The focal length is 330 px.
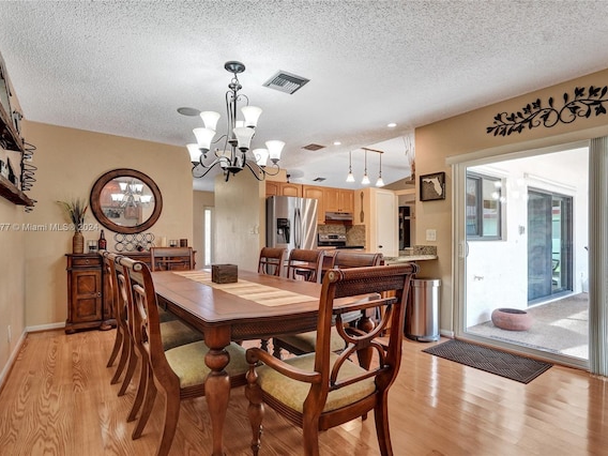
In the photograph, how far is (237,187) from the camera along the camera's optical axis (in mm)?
6200

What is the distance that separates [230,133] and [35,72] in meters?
1.85

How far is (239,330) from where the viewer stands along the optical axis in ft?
4.65

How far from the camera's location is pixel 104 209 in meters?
4.27

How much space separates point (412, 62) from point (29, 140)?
4209mm

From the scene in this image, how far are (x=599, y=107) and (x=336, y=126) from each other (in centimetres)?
242

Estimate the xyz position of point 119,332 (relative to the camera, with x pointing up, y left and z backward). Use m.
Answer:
(-0.85, 1.50, -2.70)

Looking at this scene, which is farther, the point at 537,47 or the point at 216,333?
the point at 537,47

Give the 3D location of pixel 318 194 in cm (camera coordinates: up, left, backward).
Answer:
(67, -29, -657)

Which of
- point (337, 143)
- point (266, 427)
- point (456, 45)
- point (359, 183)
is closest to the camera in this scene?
point (266, 427)

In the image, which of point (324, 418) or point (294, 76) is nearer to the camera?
point (324, 418)

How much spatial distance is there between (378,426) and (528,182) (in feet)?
11.4

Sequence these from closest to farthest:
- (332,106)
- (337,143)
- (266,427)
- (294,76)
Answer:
(266,427) < (294,76) < (332,106) < (337,143)

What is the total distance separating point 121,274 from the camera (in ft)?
6.39

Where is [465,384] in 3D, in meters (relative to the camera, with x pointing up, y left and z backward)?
(-1.17, -1.20, -2.47)

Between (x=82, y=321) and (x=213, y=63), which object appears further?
(x=82, y=321)

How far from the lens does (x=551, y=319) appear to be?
3.71 metres

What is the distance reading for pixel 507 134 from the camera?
3.18 m

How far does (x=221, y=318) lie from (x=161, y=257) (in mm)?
2227

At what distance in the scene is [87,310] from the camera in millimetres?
3829

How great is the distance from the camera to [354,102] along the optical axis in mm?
3287

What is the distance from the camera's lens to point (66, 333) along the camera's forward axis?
3751 mm

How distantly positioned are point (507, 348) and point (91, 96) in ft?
15.2
